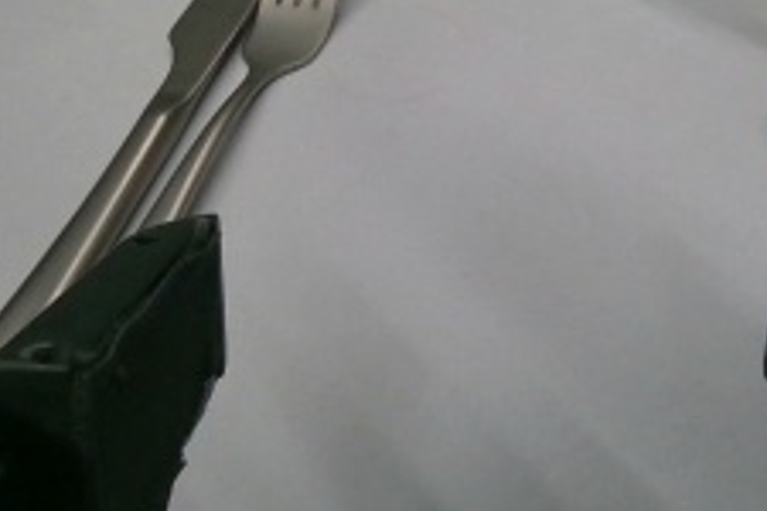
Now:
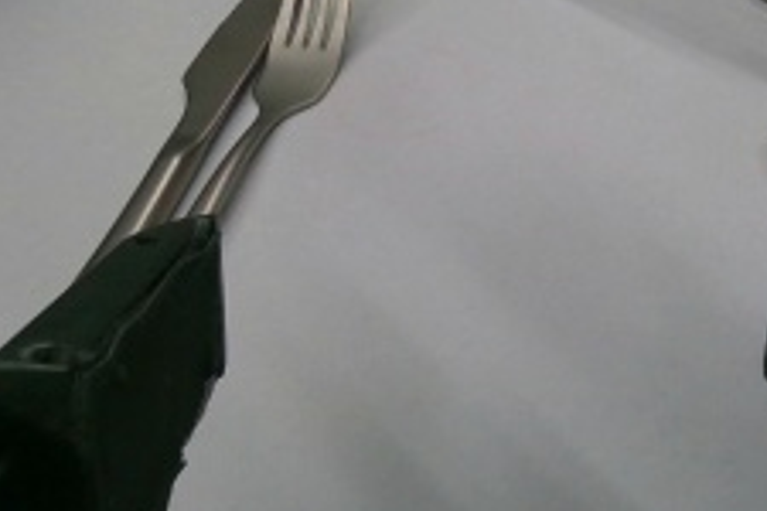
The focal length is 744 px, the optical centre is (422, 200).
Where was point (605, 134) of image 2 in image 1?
[604, 101]
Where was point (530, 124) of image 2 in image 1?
[528, 89]
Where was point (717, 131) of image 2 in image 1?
[719, 100]
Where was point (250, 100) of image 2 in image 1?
[239, 58]
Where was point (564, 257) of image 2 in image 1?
[561, 225]
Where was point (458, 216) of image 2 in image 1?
[453, 181]
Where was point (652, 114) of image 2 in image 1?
[653, 82]
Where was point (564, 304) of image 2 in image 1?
[561, 273]
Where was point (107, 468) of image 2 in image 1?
on the gripper
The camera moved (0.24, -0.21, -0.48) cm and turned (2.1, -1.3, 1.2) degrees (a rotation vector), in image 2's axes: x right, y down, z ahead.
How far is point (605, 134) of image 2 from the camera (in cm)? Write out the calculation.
Same point in image 1: (604, 101)
Lens distortion: small
Without the rotation = (604, 101) rotated by (-2.1, 1.3, -1.2) degrees = (619, 124)
Shift in x = 619 − 605 = 14 px
Pixels from centre = 619 − 422 = 197 px
Depth = (focal length × move right − pixels from centre × move ahead) / shift = (744 × 0.24 − 197 × (-0.48)) / 14 = (178.56 − (-94.56)) / 14 = 273.12 / 14 = 19.5 cm
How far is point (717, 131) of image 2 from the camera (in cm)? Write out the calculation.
Same point in image 1: (719, 100)
Lens distortion: small
Without the rotation = (719, 100) rotated by (-2.1, 1.3, -1.2) degrees = (735, 120)
Shift in x = 735 − 717 = 18 px
Pixels from centre = 735 − 422 = 313 px
Depth = (focal length × move right − pixels from centre × move ahead) / shift = (744 × 0.24 − 313 × (-0.48)) / 18 = (178.56 − (-150.24)) / 18 = 328.8 / 18 = 18.3 cm
